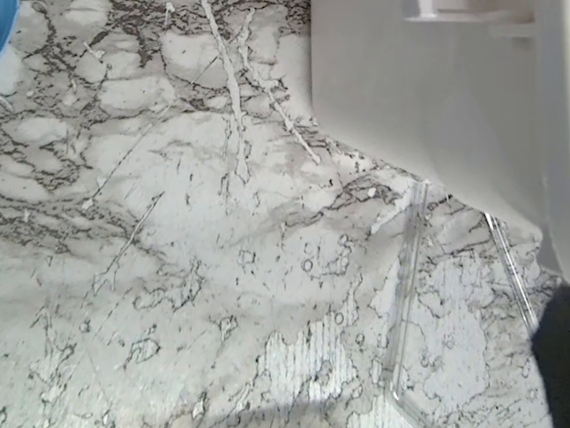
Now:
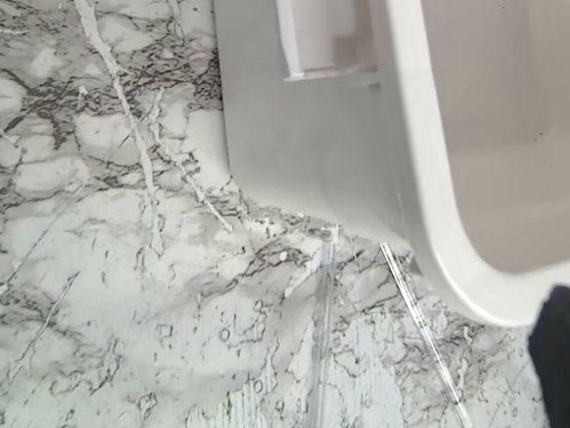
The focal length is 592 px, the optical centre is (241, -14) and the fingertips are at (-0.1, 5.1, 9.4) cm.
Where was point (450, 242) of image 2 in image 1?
out of view
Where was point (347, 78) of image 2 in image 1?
[486, 25]
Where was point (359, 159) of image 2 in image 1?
[482, 122]
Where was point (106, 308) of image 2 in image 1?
[189, 230]
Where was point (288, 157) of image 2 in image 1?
[386, 101]
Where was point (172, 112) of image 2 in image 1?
[262, 35]
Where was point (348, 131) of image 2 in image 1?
[471, 85]
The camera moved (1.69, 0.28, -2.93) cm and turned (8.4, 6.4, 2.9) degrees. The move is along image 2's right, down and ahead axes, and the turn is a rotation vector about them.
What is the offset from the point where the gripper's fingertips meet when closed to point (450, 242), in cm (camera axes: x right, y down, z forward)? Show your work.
Match in image 1: out of view, so can't triangulate
Depth by eye ≈ 16.0 cm
Right of the camera ≈ 5.6 cm
Down from the camera ≈ 6.4 cm
From the fingertips = (right, down, depth) − fingertips = (5.6, 6.4, 16.0) − (-0.1, 5.1, 9.4) = (5.7, 1.3, 6.6) cm
Would closing now pinch that exact spot? no
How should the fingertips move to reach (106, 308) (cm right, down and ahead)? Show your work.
Match in image 1: (189, 230)
Lens distortion: small, but non-square pixels can throw off triangulation
Depth by eye ≈ 27.5 cm
Right of the camera ≈ -6.3 cm
Down from the camera ≈ 14.0 cm
From the fingertips = (right, down, depth) − fingertips = (-6.3, 14.0, 27.5) − (-0.1, 5.1, 9.4) = (-6.2, 8.9, 18.1) cm
Would closing now pinch that exact spot? no
